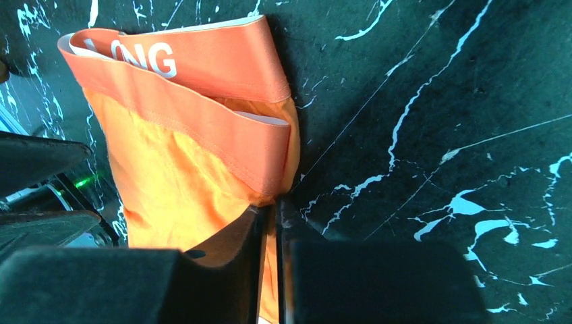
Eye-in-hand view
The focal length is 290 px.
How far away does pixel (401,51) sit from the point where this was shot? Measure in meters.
0.090 m.

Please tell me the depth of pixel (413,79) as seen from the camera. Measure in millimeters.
91 mm.

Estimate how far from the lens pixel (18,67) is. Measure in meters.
0.299 m.

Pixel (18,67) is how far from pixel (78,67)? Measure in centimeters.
20.3 cm.

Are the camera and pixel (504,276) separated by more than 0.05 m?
Yes.

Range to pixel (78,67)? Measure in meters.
0.172 m.

